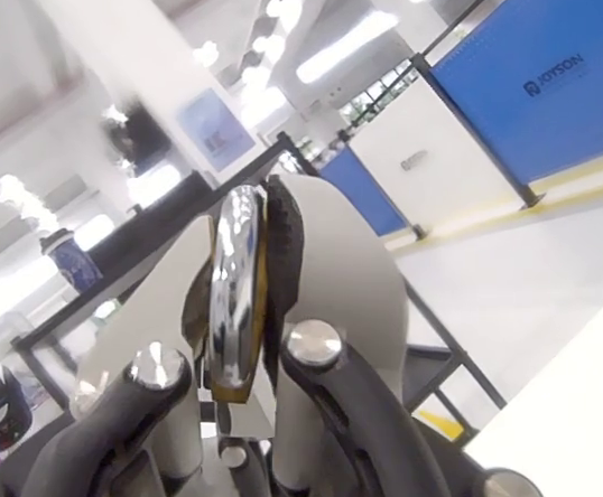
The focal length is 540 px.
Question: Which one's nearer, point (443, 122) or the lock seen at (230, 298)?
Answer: The lock seen at (230, 298).

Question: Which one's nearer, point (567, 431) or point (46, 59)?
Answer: Point (567, 431).

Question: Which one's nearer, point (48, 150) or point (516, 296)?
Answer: Point (516, 296).

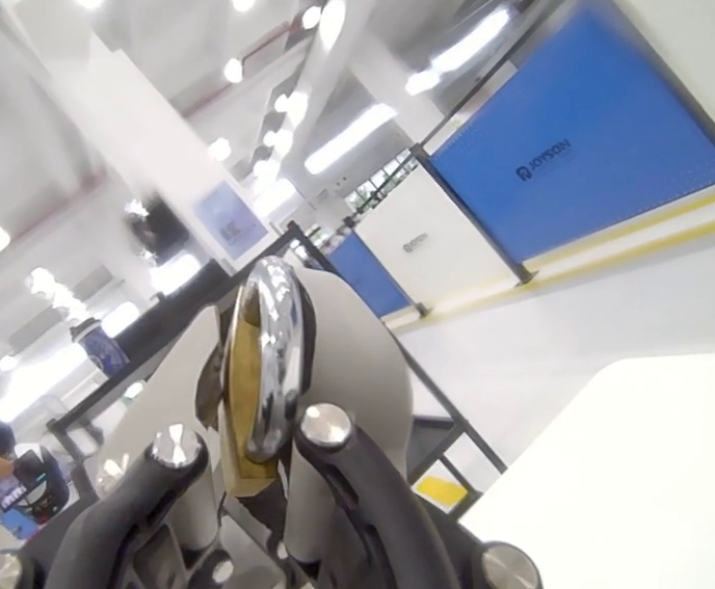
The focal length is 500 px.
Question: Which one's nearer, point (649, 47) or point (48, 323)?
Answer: Point (649, 47).

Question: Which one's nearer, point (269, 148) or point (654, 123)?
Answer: Point (654, 123).

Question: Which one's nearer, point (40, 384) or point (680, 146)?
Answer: Point (680, 146).

